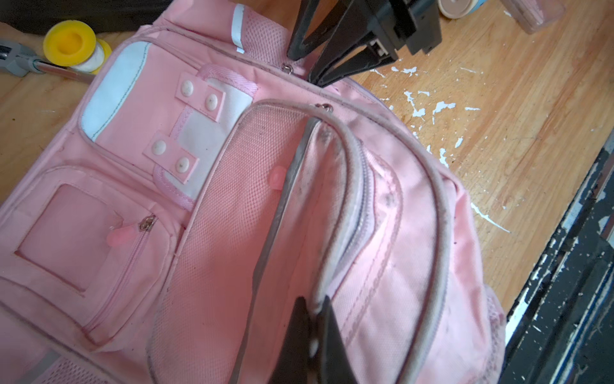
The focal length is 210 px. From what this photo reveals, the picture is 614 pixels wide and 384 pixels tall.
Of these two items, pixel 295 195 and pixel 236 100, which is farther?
pixel 236 100

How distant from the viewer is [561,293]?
0.780ft

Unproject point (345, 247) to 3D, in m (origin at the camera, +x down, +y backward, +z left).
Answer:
(0.024, -0.088, -0.014)

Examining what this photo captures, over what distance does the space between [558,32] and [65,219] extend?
24.13 inches

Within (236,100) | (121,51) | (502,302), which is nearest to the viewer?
(236,100)

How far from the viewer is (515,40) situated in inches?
11.45

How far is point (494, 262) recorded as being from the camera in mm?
240

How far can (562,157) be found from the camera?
263 mm

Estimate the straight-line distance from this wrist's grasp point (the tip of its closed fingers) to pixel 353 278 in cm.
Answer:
2.3

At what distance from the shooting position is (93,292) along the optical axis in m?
0.181

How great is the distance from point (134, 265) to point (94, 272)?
0.037 metres

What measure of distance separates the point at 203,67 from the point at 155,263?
0.166 meters

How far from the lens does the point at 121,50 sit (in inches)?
8.44

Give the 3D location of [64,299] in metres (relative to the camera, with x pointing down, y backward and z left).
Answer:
(0.090, -0.181, 0.208)

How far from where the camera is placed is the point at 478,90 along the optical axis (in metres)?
0.277

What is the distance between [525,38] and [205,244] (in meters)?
0.455

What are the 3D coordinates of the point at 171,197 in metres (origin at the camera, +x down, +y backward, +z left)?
(0.010, -0.187, 0.122)

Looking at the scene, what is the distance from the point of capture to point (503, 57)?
0.286 m

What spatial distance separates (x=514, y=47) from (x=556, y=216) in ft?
0.692

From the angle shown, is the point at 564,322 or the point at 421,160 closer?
the point at 421,160

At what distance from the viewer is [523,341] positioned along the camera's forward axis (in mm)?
229

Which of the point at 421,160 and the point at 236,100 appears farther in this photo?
the point at 236,100

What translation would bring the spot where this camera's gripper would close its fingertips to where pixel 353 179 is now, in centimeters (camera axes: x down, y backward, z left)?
(-5.3, -0.1, -1.9)

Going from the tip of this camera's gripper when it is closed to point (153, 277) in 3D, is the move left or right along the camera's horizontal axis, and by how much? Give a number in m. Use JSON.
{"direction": "left", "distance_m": 0.131}

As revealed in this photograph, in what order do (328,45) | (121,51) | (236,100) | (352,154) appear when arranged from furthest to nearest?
(121,51), (236,100), (328,45), (352,154)

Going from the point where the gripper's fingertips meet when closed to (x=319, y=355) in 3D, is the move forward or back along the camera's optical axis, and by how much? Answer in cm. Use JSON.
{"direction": "back", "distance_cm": 2.6}

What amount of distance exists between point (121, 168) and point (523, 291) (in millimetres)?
432
